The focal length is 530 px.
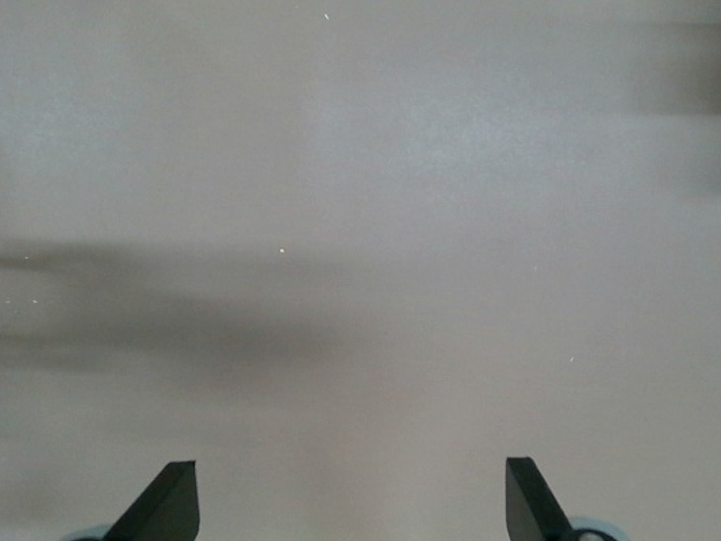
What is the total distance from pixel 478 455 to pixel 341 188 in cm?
38.8

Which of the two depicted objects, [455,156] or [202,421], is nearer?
[455,156]

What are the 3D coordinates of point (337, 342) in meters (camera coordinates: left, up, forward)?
(0.028, -0.091, 0.662)

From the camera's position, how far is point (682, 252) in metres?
0.62

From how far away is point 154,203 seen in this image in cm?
64.3

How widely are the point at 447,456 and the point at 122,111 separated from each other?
0.59 m

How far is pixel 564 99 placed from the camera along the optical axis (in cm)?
60.2

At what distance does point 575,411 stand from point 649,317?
154 mm

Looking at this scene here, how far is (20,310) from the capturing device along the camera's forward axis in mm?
672

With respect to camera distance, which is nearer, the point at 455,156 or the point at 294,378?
the point at 455,156

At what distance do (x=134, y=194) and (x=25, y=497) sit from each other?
0.44 metres

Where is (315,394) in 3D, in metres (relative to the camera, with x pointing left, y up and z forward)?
(0.057, -0.159, 0.675)

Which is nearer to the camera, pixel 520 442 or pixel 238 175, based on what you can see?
pixel 238 175

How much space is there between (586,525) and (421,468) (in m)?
0.24

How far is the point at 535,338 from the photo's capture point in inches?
25.59

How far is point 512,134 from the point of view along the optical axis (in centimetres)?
61.1

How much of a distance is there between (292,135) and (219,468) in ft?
1.45

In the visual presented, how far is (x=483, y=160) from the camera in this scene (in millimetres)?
618

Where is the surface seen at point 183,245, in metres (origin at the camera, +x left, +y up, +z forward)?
(0.215, 0.030, 0.650)

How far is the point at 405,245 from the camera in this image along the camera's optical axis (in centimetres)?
63.8

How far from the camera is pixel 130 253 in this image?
0.65 metres
